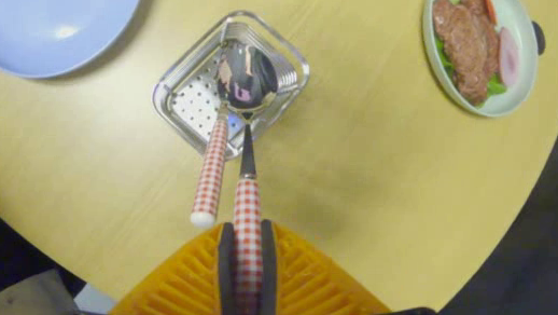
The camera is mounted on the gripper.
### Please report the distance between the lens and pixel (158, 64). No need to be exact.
316 mm.

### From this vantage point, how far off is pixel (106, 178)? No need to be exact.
321 mm.

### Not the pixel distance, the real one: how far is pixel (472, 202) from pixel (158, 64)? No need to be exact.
422 mm.

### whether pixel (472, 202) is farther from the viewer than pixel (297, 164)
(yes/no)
Yes.

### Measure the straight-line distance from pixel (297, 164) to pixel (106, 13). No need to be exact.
259 mm.

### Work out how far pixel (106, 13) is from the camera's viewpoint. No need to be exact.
284 mm.

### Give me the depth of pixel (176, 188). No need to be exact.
336 mm.

